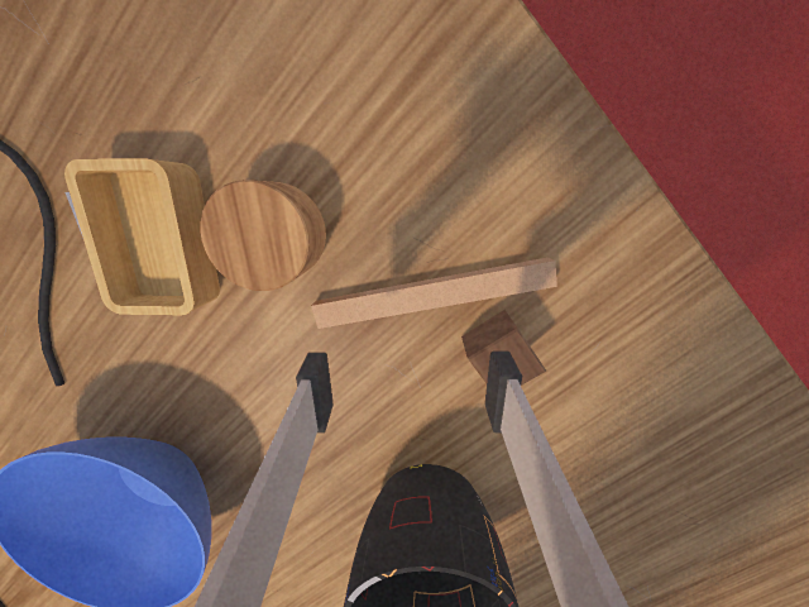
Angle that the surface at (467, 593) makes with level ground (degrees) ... 83 degrees
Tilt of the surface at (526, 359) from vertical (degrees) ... 89 degrees
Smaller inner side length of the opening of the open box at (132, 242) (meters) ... 0.037 metres
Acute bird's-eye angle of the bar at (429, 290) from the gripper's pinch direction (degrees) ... 11 degrees
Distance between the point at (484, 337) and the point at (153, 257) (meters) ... 0.171 metres
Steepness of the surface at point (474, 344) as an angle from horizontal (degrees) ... 90 degrees
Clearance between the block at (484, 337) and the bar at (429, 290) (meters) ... 0.010 metres
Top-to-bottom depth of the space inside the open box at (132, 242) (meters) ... 0.017 metres
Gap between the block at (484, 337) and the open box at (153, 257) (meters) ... 0.131 metres
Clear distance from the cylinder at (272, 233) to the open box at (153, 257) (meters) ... 0.013 metres
